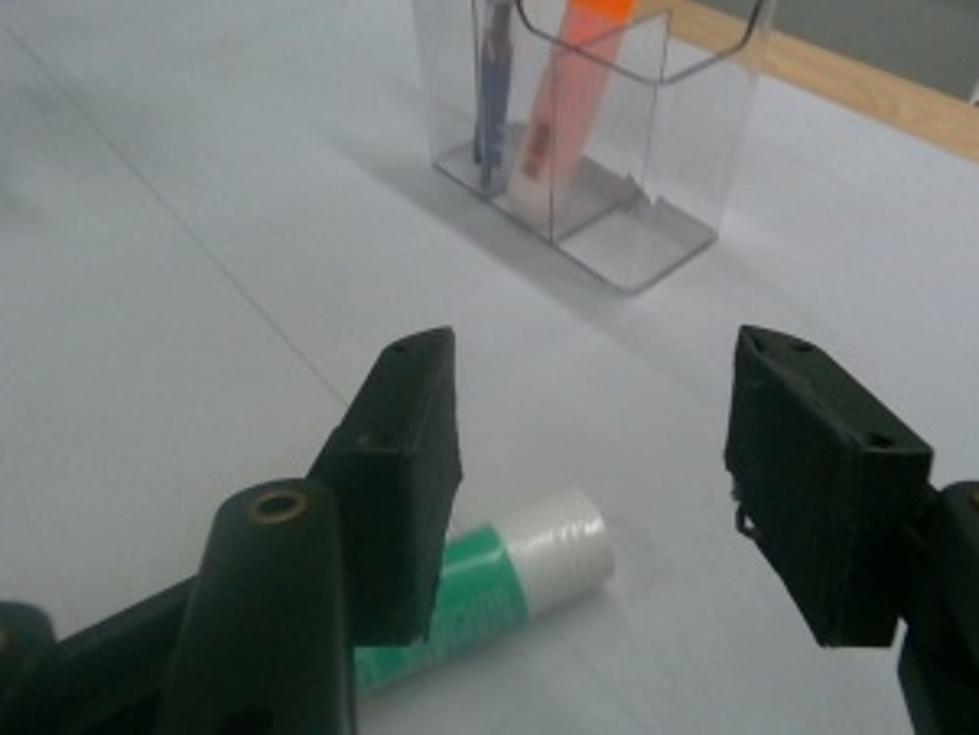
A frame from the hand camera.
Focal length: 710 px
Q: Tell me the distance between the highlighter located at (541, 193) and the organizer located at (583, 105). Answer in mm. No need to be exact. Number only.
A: 50
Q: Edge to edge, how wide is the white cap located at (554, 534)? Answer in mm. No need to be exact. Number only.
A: 25
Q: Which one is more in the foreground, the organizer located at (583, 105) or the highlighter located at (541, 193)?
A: organizer
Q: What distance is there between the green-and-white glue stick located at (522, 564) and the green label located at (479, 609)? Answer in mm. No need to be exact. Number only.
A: 14
